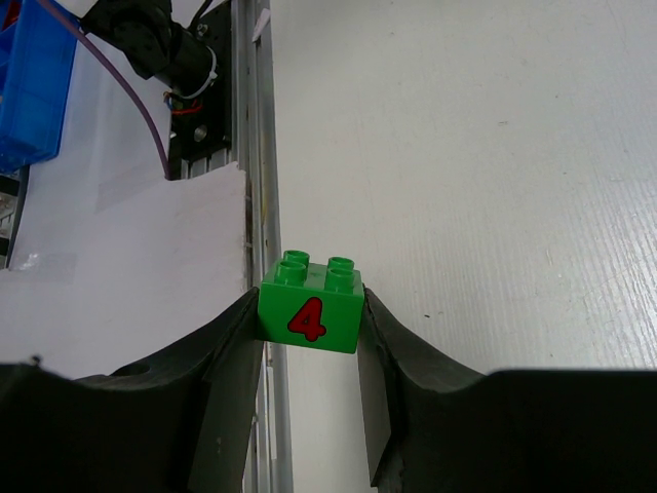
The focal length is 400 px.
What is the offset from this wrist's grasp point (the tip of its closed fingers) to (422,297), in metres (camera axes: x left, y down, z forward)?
(-0.074, 0.016, 0.144)

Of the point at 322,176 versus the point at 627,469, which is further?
the point at 322,176

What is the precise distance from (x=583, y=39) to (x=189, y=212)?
15.22 inches

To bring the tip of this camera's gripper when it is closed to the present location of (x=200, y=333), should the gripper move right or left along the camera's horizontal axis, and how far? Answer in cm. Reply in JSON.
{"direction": "left", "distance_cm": 2.5}

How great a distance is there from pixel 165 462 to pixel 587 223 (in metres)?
0.270

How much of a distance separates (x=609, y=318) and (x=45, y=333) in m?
0.640

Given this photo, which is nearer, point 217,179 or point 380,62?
point 380,62

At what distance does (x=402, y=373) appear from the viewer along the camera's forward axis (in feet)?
0.243

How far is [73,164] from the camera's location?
0.621 meters

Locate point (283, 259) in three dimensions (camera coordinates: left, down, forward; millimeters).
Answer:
(15, 2, 138)

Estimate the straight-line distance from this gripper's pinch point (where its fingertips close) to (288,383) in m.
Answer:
0.208

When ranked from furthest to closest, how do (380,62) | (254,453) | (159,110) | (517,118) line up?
(159,110), (380,62), (254,453), (517,118)

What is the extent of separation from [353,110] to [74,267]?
1.446ft

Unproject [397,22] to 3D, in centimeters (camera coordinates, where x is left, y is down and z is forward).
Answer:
(-6.3, -20.9, 36.2)

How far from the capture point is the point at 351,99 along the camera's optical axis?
36.9 centimetres

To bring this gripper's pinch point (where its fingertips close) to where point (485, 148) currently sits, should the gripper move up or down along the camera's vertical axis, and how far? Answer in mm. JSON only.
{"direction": "up", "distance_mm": 93}

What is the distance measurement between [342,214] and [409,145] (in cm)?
7.9

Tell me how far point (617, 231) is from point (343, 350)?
210 mm

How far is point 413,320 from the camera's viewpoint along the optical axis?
0.960 ft

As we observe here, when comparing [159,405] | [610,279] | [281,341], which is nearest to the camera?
[159,405]

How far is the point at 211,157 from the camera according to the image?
45.1cm

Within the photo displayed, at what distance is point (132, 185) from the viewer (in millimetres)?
519

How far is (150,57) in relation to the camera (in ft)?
1.297

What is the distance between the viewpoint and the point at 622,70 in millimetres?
259

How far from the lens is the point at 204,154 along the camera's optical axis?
452 mm

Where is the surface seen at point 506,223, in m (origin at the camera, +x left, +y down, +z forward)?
(-0.122, -0.020, 0.275)

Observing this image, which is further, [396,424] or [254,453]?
[254,453]
